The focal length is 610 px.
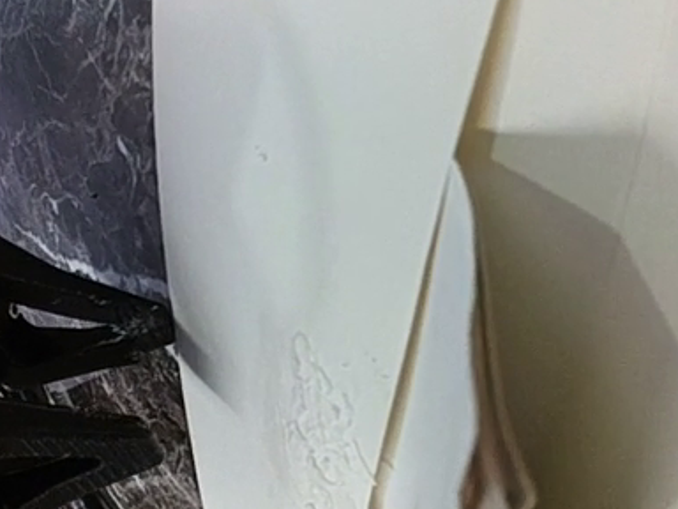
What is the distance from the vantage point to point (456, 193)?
3.01 inches

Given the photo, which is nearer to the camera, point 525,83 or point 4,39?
point 525,83

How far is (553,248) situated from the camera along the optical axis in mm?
70

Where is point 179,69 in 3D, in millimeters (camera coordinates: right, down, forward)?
(-35, -39, 123)

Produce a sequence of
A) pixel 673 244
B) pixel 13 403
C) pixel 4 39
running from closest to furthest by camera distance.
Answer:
pixel 673 244
pixel 13 403
pixel 4 39

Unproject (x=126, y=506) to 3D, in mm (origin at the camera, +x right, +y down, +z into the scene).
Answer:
(-129, 148, 326)

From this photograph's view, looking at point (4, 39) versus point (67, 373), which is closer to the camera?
point (67, 373)

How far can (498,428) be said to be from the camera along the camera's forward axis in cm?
7.9

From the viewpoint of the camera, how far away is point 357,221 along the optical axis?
93 millimetres

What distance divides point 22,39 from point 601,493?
0.826ft

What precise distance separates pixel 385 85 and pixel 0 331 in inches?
5.82

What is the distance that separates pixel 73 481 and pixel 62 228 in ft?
0.399

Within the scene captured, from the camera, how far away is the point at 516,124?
6.8 centimetres

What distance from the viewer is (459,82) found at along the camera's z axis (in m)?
0.072

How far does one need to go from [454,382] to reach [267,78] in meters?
0.058

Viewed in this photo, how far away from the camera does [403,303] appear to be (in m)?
0.091

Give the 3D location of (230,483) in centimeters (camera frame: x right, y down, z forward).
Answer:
(-3.3, 6.8, 17.1)

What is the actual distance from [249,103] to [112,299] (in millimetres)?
75

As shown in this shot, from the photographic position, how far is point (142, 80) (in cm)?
13.9

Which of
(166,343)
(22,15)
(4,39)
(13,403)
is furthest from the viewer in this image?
(4,39)

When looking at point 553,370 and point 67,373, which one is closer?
point 553,370

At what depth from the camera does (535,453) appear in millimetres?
81

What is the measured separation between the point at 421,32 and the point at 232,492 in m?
0.147
